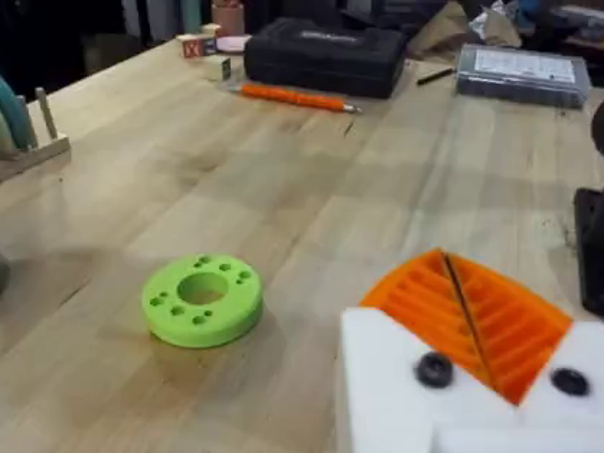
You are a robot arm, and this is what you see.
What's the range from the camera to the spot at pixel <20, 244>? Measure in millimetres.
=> 467 millimetres from the camera.
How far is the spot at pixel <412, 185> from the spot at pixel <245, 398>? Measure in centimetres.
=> It's about 32.5 centimetres.
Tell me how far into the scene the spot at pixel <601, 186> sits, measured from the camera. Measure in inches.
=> About 23.0 inches from the camera.
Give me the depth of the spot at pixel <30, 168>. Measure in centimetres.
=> It's roughly 58.0 centimetres from the lens.
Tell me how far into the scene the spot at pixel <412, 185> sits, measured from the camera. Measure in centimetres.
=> 57.4 centimetres from the camera.
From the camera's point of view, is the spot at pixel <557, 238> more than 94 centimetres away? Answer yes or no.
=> No.
